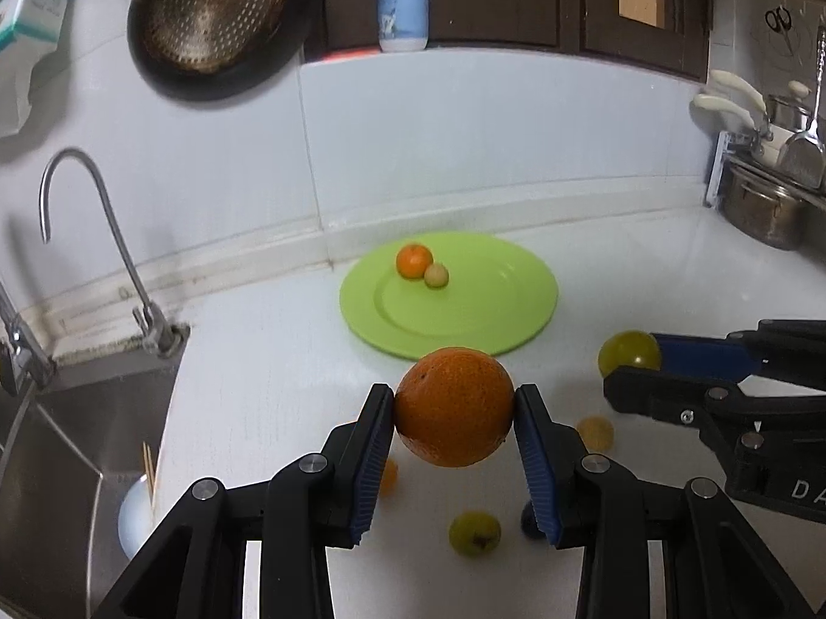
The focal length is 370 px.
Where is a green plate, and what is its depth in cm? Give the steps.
Position in the image: (499, 296)
Edges: (339, 299), (557, 289)
Size in pixels = √((557 − 339)² + (299 − 289)²) = 218 px
Real size ≈ 21.8 cm
Distance from the camera = focal length × real size ÷ size in pixels = 370 × 21.8 ÷ 218 = 37.0 cm
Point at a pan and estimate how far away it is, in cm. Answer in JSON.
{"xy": [209, 36], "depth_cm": 23.5}
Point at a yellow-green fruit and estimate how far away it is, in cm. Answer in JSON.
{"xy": [476, 532], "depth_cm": 17.2}
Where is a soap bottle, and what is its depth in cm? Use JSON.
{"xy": [405, 22], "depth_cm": 33.6}
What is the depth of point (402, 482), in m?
0.223
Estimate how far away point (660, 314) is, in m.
0.356
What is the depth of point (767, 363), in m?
0.116
